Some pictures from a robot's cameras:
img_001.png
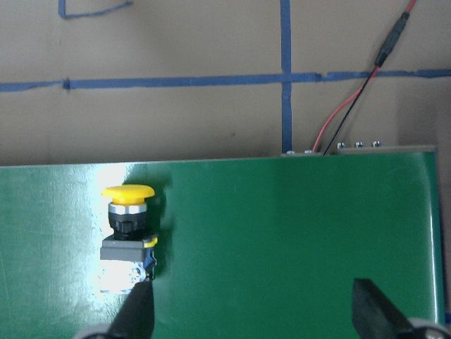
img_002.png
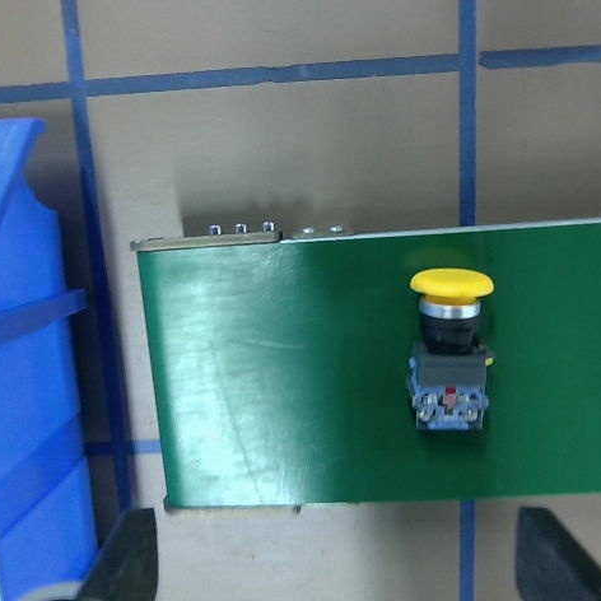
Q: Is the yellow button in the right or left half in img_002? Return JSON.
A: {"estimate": "right"}
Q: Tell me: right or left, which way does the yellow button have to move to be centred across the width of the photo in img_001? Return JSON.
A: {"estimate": "right"}
